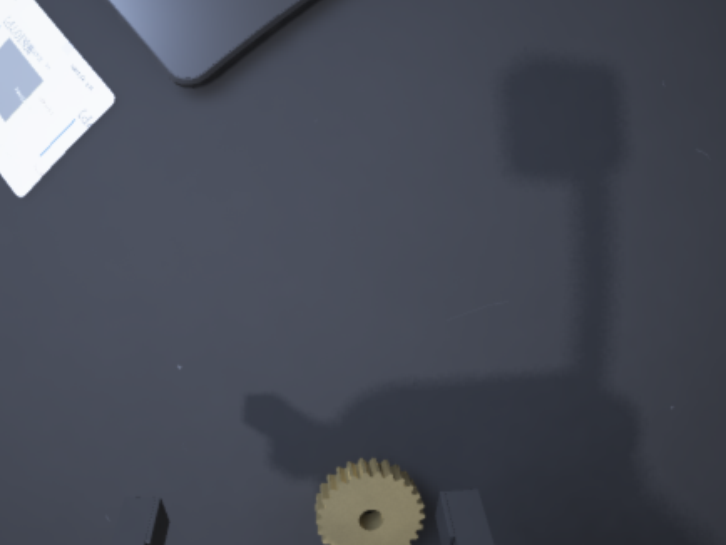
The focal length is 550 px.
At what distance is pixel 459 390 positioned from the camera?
204 mm

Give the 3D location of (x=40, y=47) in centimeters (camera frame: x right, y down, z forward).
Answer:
(-12.5, -8.9, 17.5)

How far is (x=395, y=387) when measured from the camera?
20.1 centimetres

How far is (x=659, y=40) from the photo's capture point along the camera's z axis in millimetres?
203

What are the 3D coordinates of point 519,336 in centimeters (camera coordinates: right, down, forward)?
(6.1, 2.5, 20.5)

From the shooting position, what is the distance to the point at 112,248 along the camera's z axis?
186 millimetres

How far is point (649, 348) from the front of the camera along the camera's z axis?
0.698 feet

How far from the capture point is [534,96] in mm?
199

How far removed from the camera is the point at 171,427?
0.19 meters

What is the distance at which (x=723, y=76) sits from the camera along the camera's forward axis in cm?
20.8
